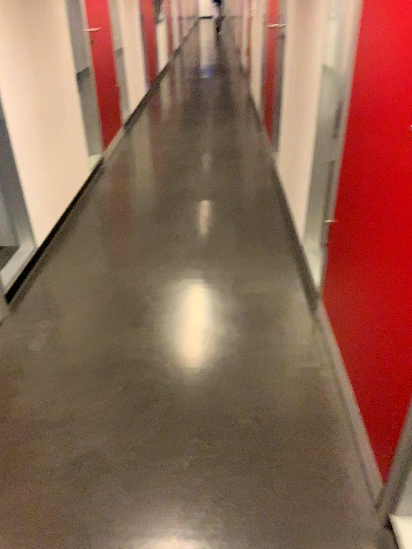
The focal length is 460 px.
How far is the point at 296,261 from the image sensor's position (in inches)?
103

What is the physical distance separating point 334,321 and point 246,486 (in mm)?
683

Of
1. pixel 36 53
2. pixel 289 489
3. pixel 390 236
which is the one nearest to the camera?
pixel 390 236

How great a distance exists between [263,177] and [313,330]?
6.61 ft

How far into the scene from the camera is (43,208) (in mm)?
2748

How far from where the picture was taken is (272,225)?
3057 mm

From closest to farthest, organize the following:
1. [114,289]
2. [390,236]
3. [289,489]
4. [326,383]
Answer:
1. [390,236]
2. [289,489]
3. [326,383]
4. [114,289]

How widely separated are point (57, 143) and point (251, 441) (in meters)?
2.34

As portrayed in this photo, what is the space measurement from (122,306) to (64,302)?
0.30m

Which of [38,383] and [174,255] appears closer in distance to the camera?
[38,383]

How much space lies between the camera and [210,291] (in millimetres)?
2385

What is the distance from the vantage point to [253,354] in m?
1.96

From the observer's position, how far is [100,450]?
5.08 feet

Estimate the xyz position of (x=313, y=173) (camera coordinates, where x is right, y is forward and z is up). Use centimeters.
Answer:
(48, 202, 42)

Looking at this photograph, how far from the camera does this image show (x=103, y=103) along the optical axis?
4625mm

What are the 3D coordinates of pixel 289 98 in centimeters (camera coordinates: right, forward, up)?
(48, 258, 96)

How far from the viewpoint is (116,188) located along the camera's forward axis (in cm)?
368

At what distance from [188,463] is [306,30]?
1995 mm

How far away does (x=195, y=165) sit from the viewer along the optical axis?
4145 mm

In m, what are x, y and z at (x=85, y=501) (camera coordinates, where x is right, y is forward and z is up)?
(-0.36, 1.39, -0.71)

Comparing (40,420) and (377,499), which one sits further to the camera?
(40,420)

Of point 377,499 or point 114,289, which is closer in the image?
point 377,499

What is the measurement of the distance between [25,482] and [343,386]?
1108 mm
